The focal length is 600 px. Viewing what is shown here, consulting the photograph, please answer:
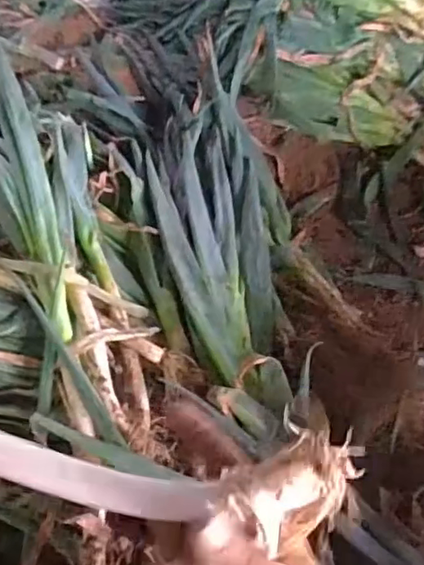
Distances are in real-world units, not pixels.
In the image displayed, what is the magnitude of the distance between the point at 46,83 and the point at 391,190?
762mm

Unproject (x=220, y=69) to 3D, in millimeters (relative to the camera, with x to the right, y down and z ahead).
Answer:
(18, -454, 1330)

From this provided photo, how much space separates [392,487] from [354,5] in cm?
89.8

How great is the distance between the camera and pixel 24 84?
1.274m

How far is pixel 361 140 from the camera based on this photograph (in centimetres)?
124.4

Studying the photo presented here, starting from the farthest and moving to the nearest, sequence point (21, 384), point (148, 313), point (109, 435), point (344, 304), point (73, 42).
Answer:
1. point (73, 42)
2. point (344, 304)
3. point (148, 313)
4. point (21, 384)
5. point (109, 435)

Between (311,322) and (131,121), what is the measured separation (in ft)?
1.988

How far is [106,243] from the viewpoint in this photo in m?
0.895

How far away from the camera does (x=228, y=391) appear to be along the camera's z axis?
2.258ft

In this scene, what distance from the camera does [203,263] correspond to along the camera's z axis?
0.845 metres

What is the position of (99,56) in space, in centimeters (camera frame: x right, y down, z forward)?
(-25.5, -50.7, 138.9)

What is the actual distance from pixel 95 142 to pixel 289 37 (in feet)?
1.600

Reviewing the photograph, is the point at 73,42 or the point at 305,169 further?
the point at 73,42

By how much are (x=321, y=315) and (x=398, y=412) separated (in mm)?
181

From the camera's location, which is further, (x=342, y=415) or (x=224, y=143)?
(x=224, y=143)

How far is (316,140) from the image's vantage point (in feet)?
4.175

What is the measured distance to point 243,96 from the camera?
1.324 m

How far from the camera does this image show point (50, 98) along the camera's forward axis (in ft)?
4.276

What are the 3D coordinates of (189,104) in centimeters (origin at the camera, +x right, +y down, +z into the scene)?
(-4.5, -35.8, 124.8)

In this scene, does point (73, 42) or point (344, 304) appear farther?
point (73, 42)

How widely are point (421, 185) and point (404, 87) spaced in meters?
0.199

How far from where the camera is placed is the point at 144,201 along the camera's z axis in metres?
0.942

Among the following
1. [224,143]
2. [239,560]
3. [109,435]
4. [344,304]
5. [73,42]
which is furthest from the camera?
[73,42]
